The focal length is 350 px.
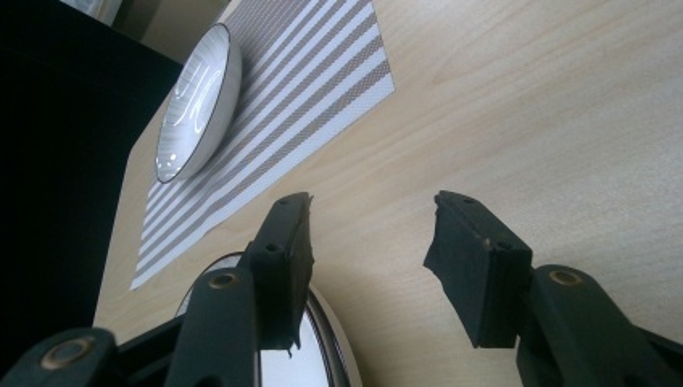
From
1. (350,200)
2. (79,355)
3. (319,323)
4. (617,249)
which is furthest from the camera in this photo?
(350,200)

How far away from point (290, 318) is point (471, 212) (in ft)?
0.16

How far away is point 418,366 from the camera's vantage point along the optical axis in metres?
0.15

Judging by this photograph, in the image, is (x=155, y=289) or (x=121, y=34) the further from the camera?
(x=121, y=34)

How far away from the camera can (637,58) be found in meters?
0.12

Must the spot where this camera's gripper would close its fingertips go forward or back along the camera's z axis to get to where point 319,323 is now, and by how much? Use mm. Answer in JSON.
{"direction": "forward", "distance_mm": 29}

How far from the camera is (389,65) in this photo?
20.8 cm

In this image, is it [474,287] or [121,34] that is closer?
[474,287]

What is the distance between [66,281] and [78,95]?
71.8cm

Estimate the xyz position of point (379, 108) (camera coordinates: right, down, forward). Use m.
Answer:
(0.022, -0.049, 0.205)

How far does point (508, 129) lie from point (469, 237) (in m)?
0.09

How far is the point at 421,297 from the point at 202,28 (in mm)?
2004

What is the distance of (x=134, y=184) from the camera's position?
62.1 cm

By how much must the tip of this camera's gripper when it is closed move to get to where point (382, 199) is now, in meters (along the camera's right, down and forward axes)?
(0.013, -0.003, 0.074)

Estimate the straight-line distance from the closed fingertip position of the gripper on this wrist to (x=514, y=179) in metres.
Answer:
0.07

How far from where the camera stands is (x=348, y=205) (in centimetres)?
20.3

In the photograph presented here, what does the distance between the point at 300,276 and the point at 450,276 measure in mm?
39

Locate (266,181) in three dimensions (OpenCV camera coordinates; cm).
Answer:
(-5.9, -0.9, 27.9)

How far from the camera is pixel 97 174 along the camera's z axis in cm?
139.5

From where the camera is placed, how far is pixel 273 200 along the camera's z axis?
26.6cm

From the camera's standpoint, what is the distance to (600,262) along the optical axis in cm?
11.2

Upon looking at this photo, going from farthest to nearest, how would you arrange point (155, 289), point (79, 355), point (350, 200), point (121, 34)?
point (121, 34)
point (155, 289)
point (350, 200)
point (79, 355)

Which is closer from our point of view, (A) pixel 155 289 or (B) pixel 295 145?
(B) pixel 295 145

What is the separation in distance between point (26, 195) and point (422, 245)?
1554 mm

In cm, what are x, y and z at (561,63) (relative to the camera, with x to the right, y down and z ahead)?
(8.6, -5.1, 13.6)

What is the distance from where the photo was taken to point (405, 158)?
181mm

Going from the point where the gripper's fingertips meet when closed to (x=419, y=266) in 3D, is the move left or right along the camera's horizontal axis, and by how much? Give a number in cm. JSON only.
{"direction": "right", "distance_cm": 2.7}
